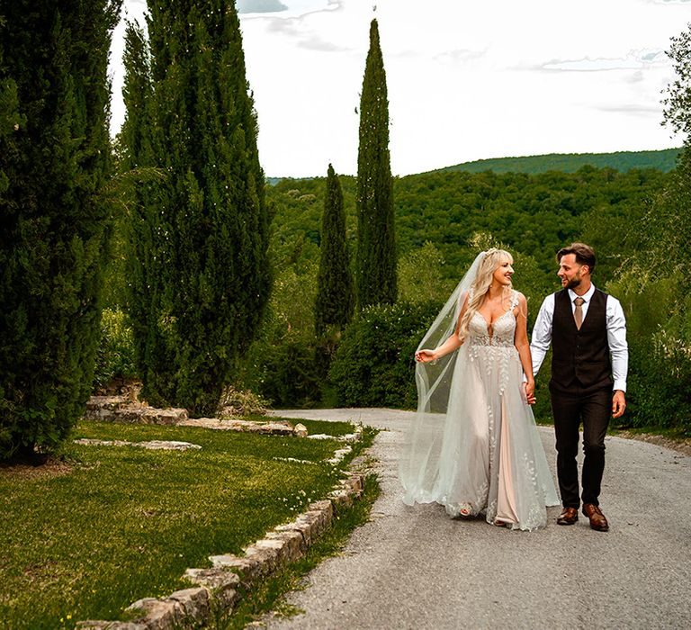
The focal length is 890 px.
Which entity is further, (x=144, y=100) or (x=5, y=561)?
(x=144, y=100)

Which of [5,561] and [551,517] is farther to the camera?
[551,517]

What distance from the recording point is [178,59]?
16.2 metres

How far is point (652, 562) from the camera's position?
21.9 ft

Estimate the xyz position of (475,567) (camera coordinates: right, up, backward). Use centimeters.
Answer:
(93, -181, -643)

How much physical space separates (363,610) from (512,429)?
3349 mm

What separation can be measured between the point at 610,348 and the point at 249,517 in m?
3.54

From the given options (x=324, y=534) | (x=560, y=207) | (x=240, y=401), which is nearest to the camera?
(x=324, y=534)

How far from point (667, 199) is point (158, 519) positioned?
1369 cm

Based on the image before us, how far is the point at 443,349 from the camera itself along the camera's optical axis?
8.92 meters

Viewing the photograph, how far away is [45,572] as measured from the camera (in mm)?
5227

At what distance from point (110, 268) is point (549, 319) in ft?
14.8

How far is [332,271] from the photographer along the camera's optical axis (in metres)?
33.5

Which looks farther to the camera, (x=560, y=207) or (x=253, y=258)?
(x=560, y=207)

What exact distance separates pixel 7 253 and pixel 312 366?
968 inches

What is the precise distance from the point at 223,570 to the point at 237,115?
38.9 feet

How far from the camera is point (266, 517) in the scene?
7148 mm

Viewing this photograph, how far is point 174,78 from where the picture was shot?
15938 millimetres

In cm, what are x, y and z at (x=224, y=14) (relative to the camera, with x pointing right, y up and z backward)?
(-220, 546, -1627)

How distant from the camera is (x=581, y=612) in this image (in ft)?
17.6

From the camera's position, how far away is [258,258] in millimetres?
15992

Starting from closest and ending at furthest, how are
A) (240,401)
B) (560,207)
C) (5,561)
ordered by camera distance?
(5,561) → (240,401) → (560,207)

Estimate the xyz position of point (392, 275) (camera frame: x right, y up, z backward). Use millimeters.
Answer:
(1678, 1390, -31781)
